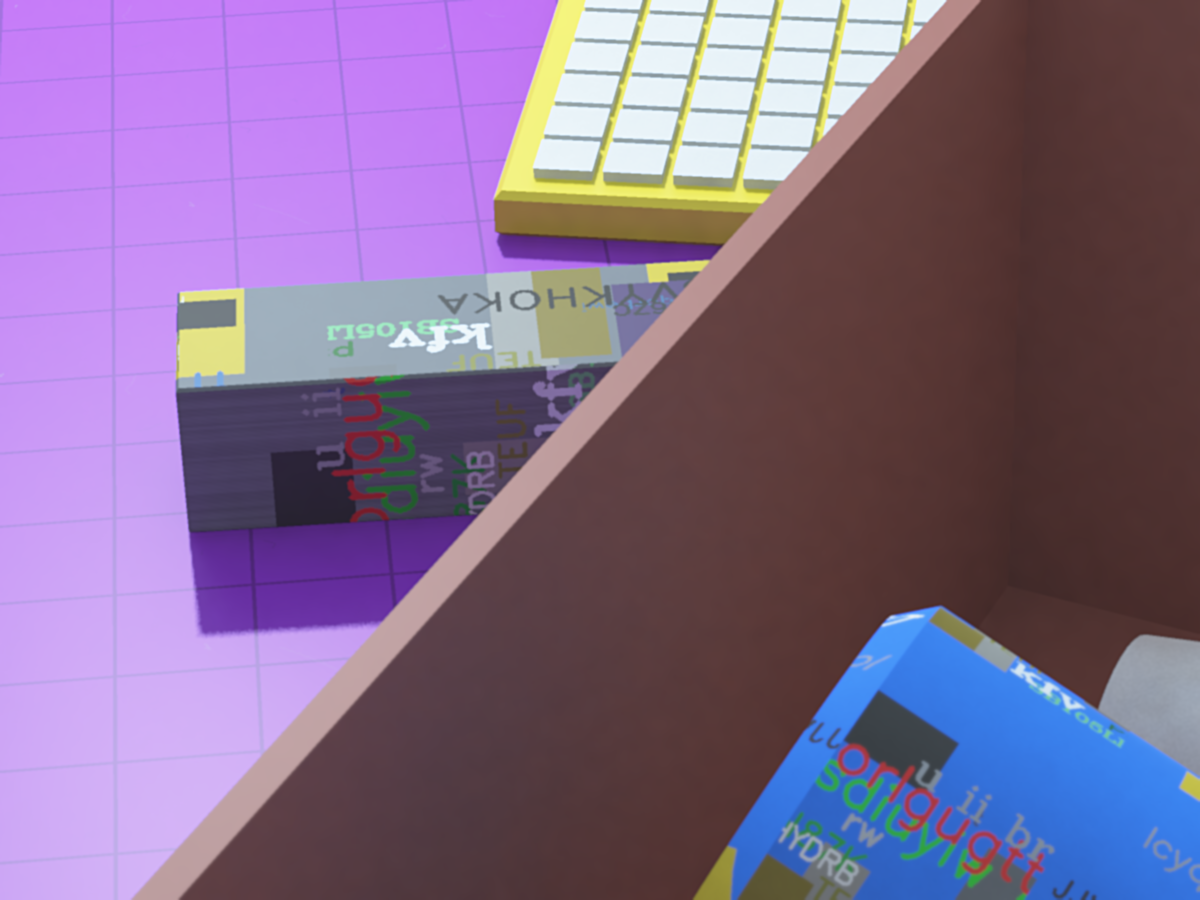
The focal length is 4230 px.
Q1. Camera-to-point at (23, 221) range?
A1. around 1.158 metres

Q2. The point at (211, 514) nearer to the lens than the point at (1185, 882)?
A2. no

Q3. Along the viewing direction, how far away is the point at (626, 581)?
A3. around 0.778 metres

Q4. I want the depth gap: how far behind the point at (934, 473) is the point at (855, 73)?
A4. around 0.255 metres

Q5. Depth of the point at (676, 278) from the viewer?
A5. around 1.042 metres

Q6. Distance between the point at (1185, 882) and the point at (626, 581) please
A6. around 0.149 metres

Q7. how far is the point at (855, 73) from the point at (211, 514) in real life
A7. around 0.258 metres

